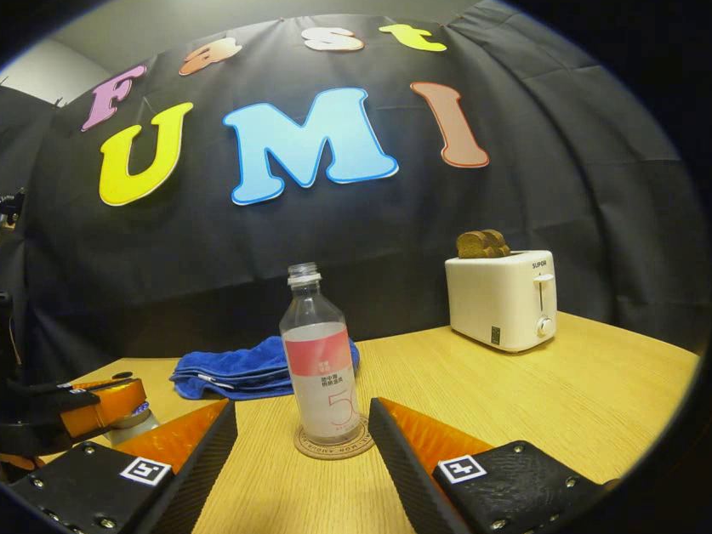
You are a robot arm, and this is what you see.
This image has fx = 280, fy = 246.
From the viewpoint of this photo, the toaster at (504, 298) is 38.9 centimetres away.
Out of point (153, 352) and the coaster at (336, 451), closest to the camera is the coaster at (336, 451).
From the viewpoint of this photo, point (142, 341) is 55.5 centimetres away.
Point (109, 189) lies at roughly 53.7 centimetres from the camera.
